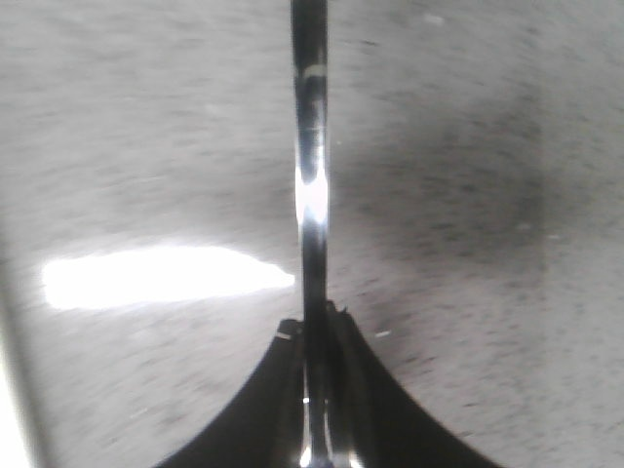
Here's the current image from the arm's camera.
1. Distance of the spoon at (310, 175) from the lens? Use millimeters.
97
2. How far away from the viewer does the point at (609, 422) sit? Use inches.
8.0
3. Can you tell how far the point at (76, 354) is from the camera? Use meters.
0.199
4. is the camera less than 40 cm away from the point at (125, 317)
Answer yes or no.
Yes
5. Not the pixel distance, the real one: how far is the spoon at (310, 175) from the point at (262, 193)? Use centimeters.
9.2
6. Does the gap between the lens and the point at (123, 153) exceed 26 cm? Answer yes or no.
No
